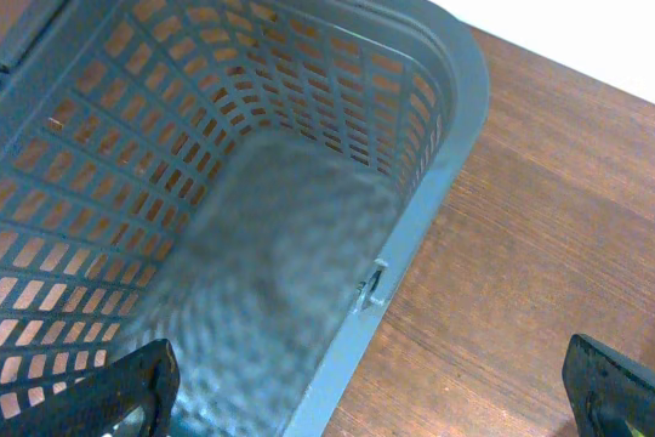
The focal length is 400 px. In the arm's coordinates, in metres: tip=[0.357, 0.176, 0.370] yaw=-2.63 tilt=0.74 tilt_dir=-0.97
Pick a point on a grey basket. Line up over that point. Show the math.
Grey basket: at (231, 137)
Spot straight below the gripper: (398, 337)
Offset right in the picture ≈ -0.201 m
Offset up in the picture ≈ 0.231 m
Picture right, in the arm's axes = (cos(yaw), sin(yaw)) = (cos(-2.63), sin(-2.63)) = (-0.872, -0.490)
Picture up, in the arm's axes = (-sin(yaw), cos(yaw)) = (0.490, -0.872)
Move = offset right * picture right + offset up * picture up = -0.201 * (-0.872, -0.490) + 0.231 * (0.490, -0.872) = (0.288, -0.103) m
Target = tip + move = (0.357, 0.176) + (0.288, -0.103) = (0.645, 0.073) m
Length of the move = sqrt(0.288^2 + (-0.103)^2) = 0.306 m
Lined up before moving (within 0.02 m)? 0.306 >= 0.02, so no
